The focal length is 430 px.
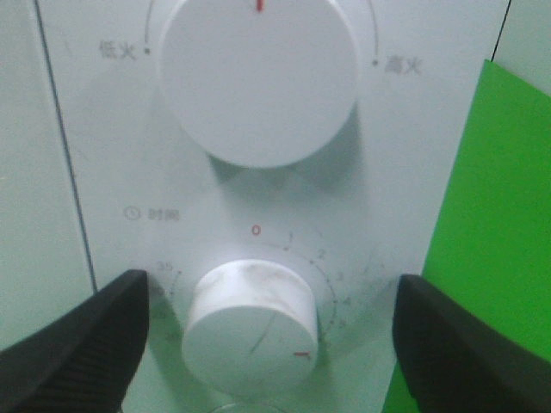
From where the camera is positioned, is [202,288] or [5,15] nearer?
[5,15]

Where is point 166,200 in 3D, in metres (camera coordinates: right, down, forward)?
(-0.027, 0.002, 0.107)

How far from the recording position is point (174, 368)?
0.139m

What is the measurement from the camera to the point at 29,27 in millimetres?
89

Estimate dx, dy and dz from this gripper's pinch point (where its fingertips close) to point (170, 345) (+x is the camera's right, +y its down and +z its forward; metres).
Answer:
(-0.033, 0.017, 0.013)

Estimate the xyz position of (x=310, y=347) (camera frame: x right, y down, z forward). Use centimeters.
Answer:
(0.9, 4.1, 11.4)

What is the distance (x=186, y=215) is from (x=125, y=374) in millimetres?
40

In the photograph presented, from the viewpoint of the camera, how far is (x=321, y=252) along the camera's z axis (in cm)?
11.7

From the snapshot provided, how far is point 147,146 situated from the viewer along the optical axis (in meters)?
0.101

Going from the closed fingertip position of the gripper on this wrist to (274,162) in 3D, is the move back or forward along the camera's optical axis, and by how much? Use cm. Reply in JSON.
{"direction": "back", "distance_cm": 3.6}

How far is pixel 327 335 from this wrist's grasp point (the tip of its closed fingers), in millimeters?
25

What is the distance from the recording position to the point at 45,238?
0.370 ft

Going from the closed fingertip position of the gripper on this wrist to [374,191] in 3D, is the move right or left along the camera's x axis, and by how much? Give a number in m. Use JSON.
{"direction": "right", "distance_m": 0.024}

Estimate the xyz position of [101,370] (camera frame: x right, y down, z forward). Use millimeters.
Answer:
(-35, 36, 88)

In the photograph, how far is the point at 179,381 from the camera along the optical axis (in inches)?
5.62

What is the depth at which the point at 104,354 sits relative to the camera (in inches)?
3.52

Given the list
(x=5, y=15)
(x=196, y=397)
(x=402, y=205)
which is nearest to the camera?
(x=5, y=15)

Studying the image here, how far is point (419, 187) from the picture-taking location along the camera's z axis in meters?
0.107

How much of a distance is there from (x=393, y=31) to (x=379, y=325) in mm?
86

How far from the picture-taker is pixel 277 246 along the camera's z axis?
0.115 metres

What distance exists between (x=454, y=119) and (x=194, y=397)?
0.120 m

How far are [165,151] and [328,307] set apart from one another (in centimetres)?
6.6

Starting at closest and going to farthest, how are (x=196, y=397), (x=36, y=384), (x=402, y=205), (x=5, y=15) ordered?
(x=36, y=384) → (x=5, y=15) → (x=402, y=205) → (x=196, y=397)

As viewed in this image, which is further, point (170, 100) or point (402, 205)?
point (402, 205)

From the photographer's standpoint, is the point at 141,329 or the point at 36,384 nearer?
the point at 36,384

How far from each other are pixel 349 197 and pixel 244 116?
0.133 ft
